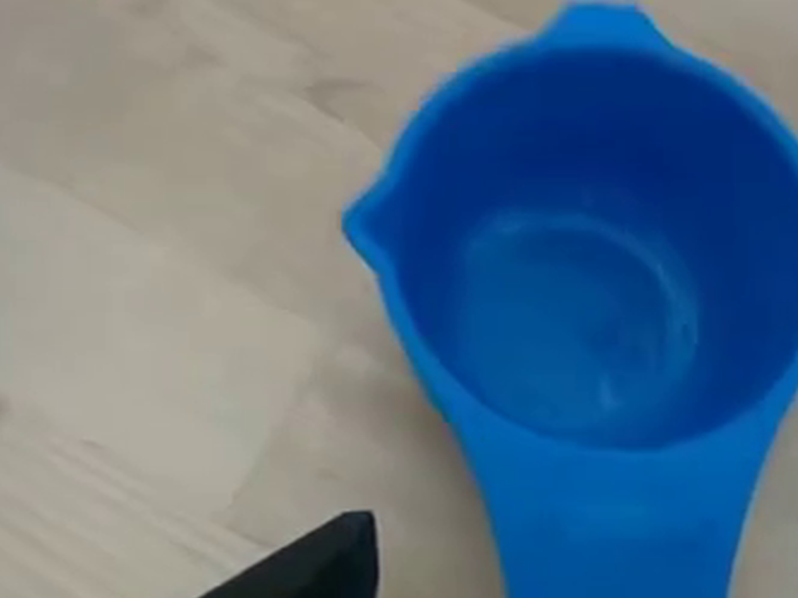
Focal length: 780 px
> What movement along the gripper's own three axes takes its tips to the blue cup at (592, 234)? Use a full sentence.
Getting the fingertips onto the blue cup at (592, 234) requires moving 6 millimeters to the right, 32 millimeters up and 73 millimeters forward.
